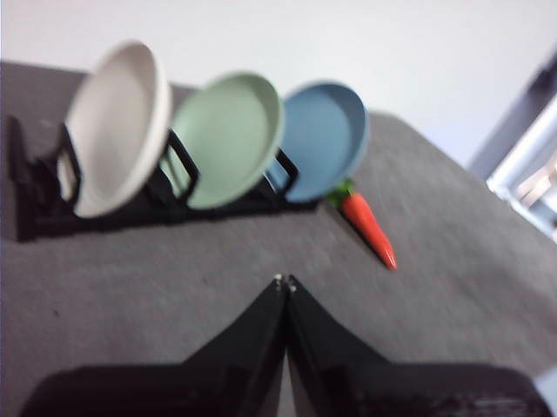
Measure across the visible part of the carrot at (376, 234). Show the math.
Physical size: about 13.1 cm
Edge pixels: (346, 196), (395, 259)
Size in pixels = sqrt((395 - 346)^2 + (259 - 196)^2) = 80 px
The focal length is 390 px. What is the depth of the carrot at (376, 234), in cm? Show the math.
Distance = focal length * physical size / size in pixels = 390 * 13.1 / 80 = 63.9 cm
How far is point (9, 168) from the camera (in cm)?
47.3
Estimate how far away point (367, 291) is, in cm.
53.3
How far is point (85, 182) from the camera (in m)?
0.457
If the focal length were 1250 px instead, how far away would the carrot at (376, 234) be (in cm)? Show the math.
Distance = focal length * physical size / size in pixels = 1250 * 13.1 / 80 = 204.7 cm
